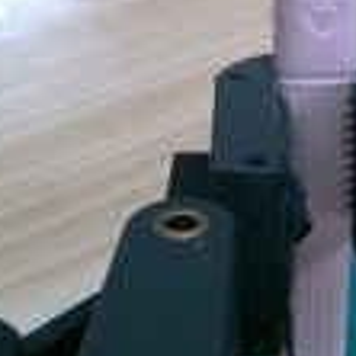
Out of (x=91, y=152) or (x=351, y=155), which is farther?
(x=91, y=152)

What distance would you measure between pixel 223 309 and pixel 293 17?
0.140ft

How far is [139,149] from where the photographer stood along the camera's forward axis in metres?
0.278

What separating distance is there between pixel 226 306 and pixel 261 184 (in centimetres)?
1.8

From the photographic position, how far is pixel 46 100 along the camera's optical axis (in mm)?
286

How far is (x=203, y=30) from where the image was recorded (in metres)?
0.316

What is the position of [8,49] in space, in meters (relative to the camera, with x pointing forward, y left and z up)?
(0.298, 0.071, 0.054)

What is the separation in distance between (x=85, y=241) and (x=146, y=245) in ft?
0.613

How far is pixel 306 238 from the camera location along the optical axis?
3.91 inches

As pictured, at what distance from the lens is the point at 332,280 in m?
0.102

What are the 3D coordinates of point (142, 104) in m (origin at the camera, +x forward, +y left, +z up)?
(0.291, 0.014, 0.031)

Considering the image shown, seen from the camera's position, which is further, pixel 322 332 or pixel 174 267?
pixel 322 332

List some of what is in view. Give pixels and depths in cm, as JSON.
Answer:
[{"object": "ribbed handle", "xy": [315, 206], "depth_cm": 9.8}, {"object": "small embossed shield emblem", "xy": [322, 11], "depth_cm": 8.7}]

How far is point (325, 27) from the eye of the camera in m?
0.088

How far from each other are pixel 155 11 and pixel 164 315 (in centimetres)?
27.2

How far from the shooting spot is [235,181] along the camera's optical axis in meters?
0.078

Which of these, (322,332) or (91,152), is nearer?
(322,332)

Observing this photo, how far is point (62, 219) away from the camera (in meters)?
0.259
